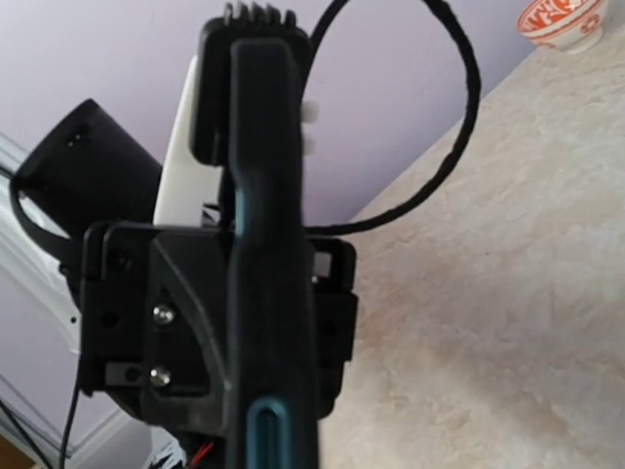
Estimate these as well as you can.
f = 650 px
Depth comparison between the spot at <411, 96> and the spot at <589, 249>: which is farther?
The spot at <411, 96>.
Quick one: depth of the spot at <479, 250>? Measure in centimetres.
56.2 centimeters.
From the camera, how far is the spot at <32, 98>? Measure in centimetres.
70.2 centimeters.
Would you say the spot at <109, 458> is behind the spot at <270, 356>, depth-wise, from the camera's view? Reply YES or NO.
YES.
What's the range from the camera to the spot at <65, 191>? Measure in centimetres.
27.7 centimeters.
Estimate the distance that separates the spot at <411, 96> and the spot at <589, 249>. Measure in centimetres.
40.6 centimeters.
